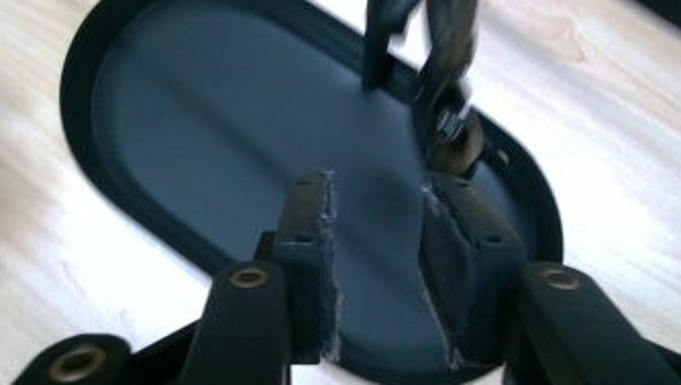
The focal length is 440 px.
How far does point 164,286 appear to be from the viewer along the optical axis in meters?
0.262

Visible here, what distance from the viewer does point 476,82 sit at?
0.268 m

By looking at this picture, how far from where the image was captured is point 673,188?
0.854 ft

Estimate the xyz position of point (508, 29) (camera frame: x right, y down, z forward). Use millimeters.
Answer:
(103, -100, 270)

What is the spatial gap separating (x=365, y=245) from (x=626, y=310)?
0.156 metres

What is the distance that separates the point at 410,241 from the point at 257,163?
0.101 metres

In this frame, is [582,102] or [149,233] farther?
[582,102]

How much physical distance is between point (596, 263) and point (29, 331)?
33.7cm

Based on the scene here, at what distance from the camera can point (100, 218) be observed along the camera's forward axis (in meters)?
0.267

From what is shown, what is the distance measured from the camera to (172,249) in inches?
9.79

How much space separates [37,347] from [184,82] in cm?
18.0

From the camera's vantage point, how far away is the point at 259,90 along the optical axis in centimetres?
26.8

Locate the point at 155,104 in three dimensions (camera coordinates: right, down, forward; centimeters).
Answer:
(-11.2, -5.3, 27.0)

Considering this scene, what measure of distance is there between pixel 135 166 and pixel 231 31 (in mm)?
100

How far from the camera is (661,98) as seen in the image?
10.43 inches

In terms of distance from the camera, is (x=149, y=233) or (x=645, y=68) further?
(x=645, y=68)

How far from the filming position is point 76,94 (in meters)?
0.257

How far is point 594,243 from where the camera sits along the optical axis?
0.848ft

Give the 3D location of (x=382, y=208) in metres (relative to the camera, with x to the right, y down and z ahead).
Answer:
(0.025, 0.010, 0.260)

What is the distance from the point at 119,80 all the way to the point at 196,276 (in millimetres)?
129

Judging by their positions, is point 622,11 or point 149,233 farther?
point 622,11
